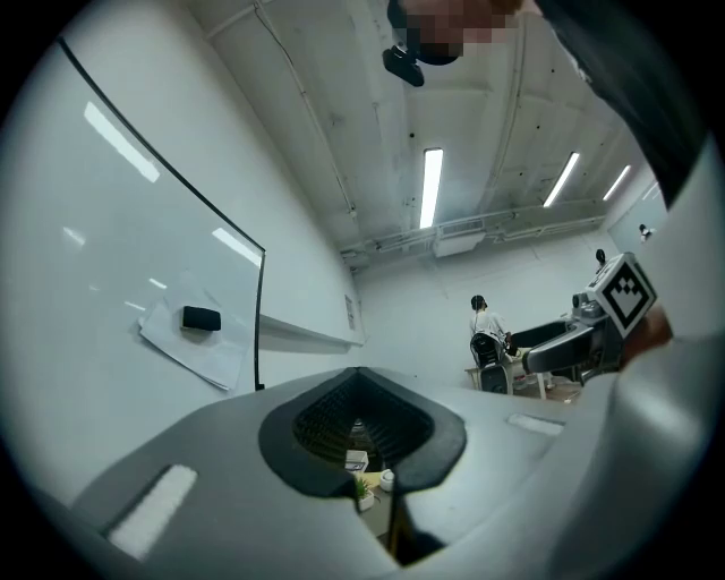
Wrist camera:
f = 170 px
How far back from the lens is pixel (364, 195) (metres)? roughly 2.275 metres
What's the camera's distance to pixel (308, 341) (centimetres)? roughly 151.0 centimetres
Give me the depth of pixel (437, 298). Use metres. roughly 3.127 metres
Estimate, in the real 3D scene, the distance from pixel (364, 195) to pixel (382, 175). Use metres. roughly 0.388 metres
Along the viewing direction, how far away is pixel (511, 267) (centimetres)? roughly 290.2 centimetres
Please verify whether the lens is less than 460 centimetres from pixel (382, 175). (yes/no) yes
